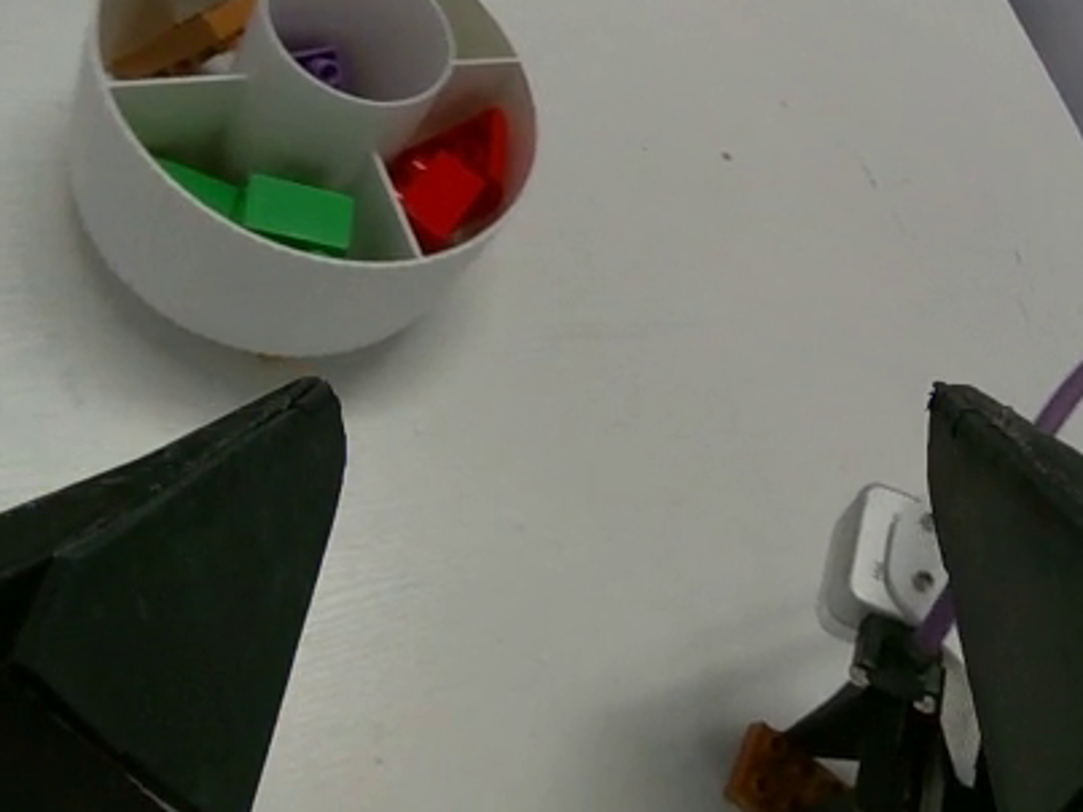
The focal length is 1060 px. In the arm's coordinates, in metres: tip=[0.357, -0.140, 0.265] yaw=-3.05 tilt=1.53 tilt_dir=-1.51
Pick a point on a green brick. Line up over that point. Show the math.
Green brick: at (302, 216)
Going straight down, the gripper lands at: (214, 750)
Offset right in the image: about -0.029 m (measured in the arm's xy plane; from this camera angle, the point appears right of the landing spot)
Offset up in the image: about 0.131 m
Image right, in the arm's axes = (cos(yaw), sin(yaw)) = (cos(-3.05), sin(-3.05)) = (-0.996, -0.091)
Image up, in the arm's axes = (-sin(yaw), cos(yaw)) = (0.091, -0.996)
Move = offset right * image right + offset up * image up = -0.029 * (-0.996, -0.091) + 0.131 * (0.091, -0.996) = (0.041, -0.128) m
Target = tip + move = (0.357, -0.140) + (0.041, -0.128) = (0.398, -0.268) m
Length of the move = sqrt(0.041^2 + (-0.128)^2) = 0.134 m
Lined up before the move (within 0.02 m)? 0.134 >= 0.02, so no
